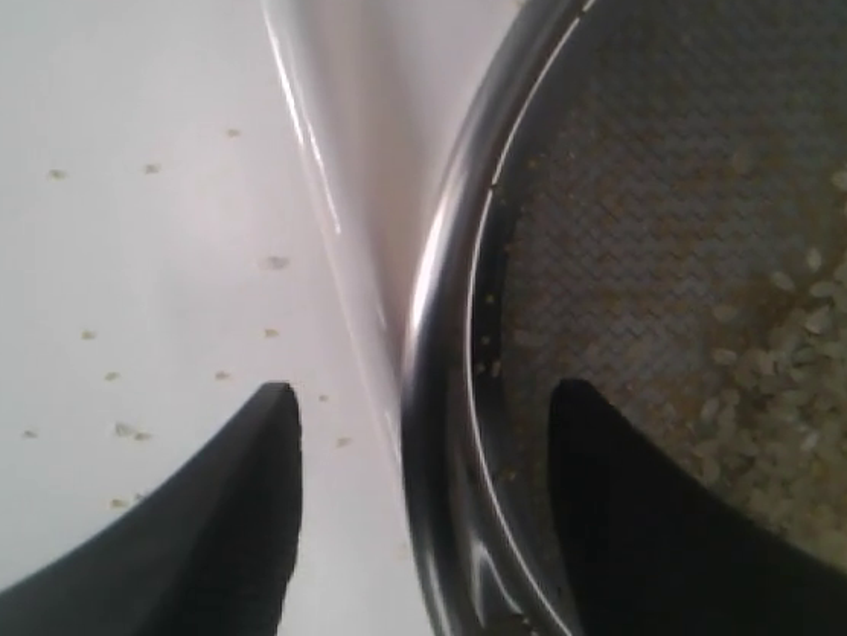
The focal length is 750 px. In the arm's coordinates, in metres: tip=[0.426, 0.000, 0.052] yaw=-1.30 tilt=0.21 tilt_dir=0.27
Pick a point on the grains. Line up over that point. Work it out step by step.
Grains: at (834, 363)
Where the gripper would land: (421, 400)
Error right in the picture ~ 0.075 m
Error up in the picture ~ 0.006 m
Picture right, in the arm's axes = (cos(yaw), sin(yaw)) = (cos(-1.30), sin(-1.30)) = (0.267, -0.964)
Picture up, in the arm's axes = (-sin(yaw), cos(yaw)) = (0.964, 0.267)
Move = error right * picture right + error up * picture up = 0.075 * (0.267, -0.964) + 0.006 * (0.964, 0.267) = (0.026, -0.071) m
Target = tip + move = (0.426, 0.000) + (0.026, -0.071) = (0.452, -0.071) m
Distance to move = sqrt(0.026**2 + (-0.071)**2) = 0.076 m
Lined up to begin with (within 0.02 m)? 0.076 >= 0.02, so no
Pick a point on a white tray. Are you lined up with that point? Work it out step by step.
White tray: at (331, 72)
Where the gripper would land: (421, 400)
Error right in the picture ~ -0.018 m
Error up in the picture ~ 0.059 m
Picture right, in the arm's axes = (cos(yaw), sin(yaw)) = (cos(-1.30), sin(-1.30)) = (0.267, -0.964)
Picture up, in the arm's axes = (-sin(yaw), cos(yaw)) = (0.964, 0.267)
Move = error right * picture right + error up * picture up = -0.018 * (0.267, -0.964) + 0.059 * (0.964, 0.267) = (0.052, 0.033) m
Target = tip + move = (0.426, 0.000) + (0.052, 0.033) = (0.478, 0.033) m
Distance to move = sqrt(0.052**2 + 0.033**2) = 0.062 m
Lined up (within 0.02 m)? 0.062 >= 0.02, so no
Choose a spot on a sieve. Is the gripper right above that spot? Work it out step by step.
Sieve: at (453, 299)
Where the gripper would land: (421, 400)
Error right in the picture ~ 0.006 m
Error up in the picture ~ 0.018 m
Picture right, in the arm's axes = (cos(yaw), sin(yaw)) = (cos(-1.30), sin(-1.30)) = (0.267, -0.964)
Picture up, in the arm's axes = (-sin(yaw), cos(yaw)) = (0.964, 0.267)
Move = error right * picture right + error up * picture up = 0.006 * (0.267, -0.964) + 0.018 * (0.964, 0.267) = (0.019, -0.001) m
Target = tip + move = (0.426, 0.000) + (0.019, -0.001) = (0.445, -0.001) m
Distance to move = sqrt(0.019**2 + (-0.001)**2) = 0.019 m
Lined up (within 0.02 m)? 0.019 < 0.02, so yes
